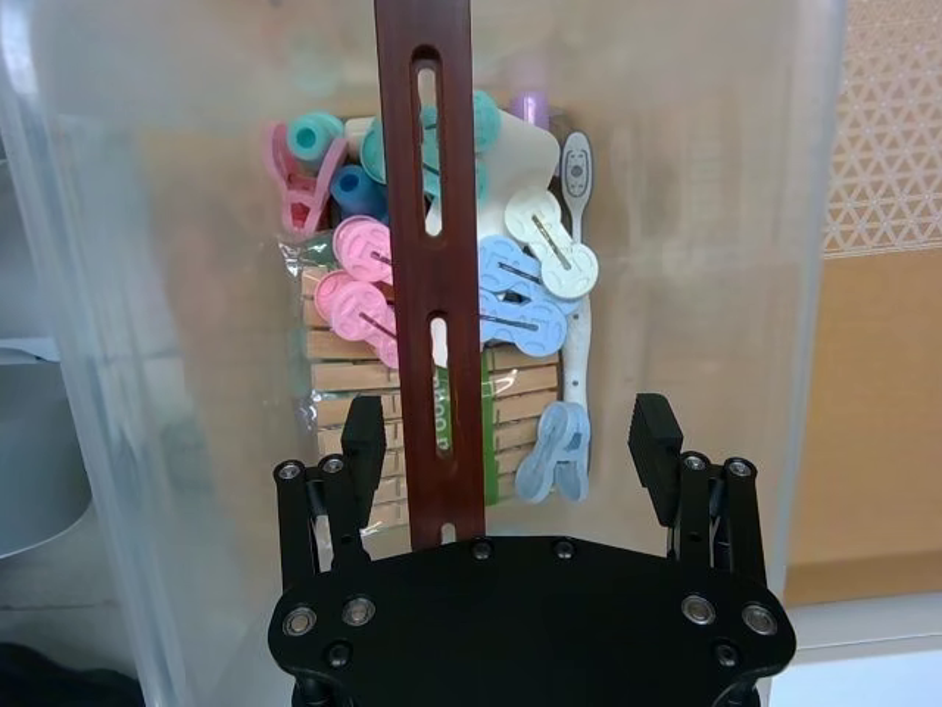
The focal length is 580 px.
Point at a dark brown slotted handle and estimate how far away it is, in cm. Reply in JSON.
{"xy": [420, 33], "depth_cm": 10.8}
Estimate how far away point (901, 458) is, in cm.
33.1
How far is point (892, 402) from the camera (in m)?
0.321
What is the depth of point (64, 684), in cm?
91.2
